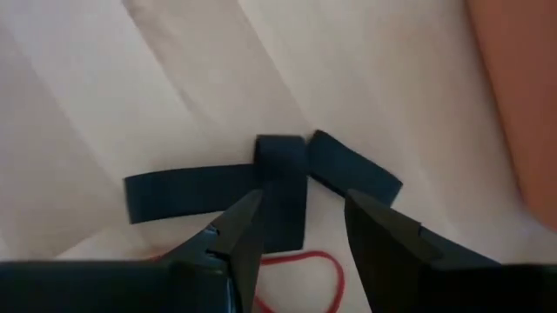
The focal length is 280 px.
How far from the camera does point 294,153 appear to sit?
13.7 centimetres

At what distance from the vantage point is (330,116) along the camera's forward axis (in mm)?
151

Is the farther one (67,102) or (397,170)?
(397,170)

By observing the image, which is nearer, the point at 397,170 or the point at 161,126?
the point at 161,126

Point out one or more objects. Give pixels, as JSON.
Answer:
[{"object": "dark band", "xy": [262, 186]}, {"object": "red band", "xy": [300, 262]}]

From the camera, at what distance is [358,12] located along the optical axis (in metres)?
0.155

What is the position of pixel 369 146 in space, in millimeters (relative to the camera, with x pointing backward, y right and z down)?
(-156, 51, -5)

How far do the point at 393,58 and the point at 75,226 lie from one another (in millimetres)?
182

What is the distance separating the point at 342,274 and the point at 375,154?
6.8cm

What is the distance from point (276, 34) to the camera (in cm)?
14.6

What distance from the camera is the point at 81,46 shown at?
12.7 centimetres

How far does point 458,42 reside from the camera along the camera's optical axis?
168 mm

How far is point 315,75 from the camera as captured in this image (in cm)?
15.0

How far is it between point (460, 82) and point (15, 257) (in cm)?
24.4

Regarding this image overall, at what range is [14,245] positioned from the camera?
121mm

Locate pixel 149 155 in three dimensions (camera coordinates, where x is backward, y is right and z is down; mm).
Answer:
(-132, -60, 0)
